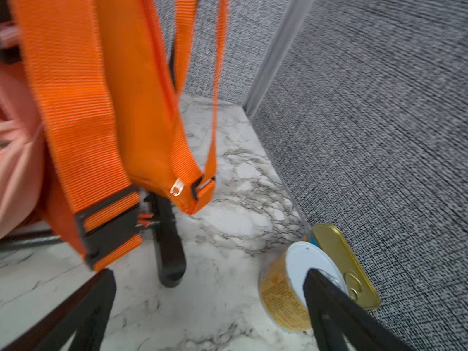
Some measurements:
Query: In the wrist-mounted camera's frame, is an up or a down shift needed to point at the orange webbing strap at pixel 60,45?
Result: up
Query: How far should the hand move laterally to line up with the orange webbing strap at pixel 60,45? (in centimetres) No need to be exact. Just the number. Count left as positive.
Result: +7
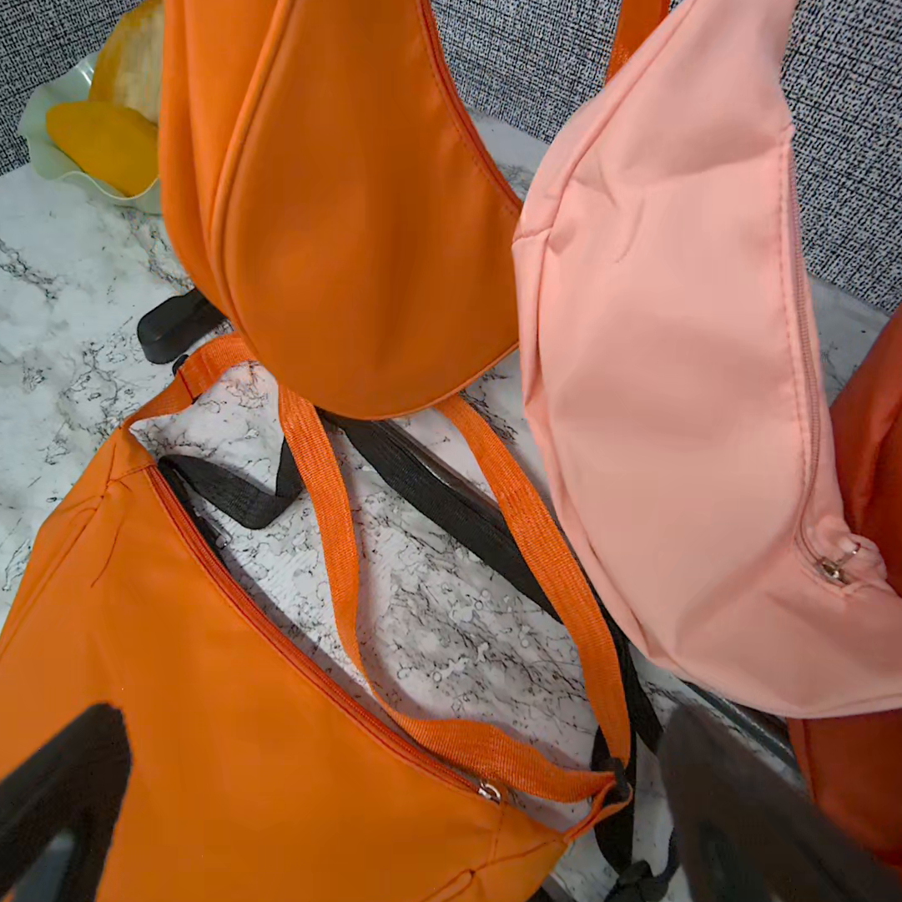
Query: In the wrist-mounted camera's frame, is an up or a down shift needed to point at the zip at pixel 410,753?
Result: down
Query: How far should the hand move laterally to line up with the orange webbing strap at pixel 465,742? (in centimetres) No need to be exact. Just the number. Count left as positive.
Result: -3
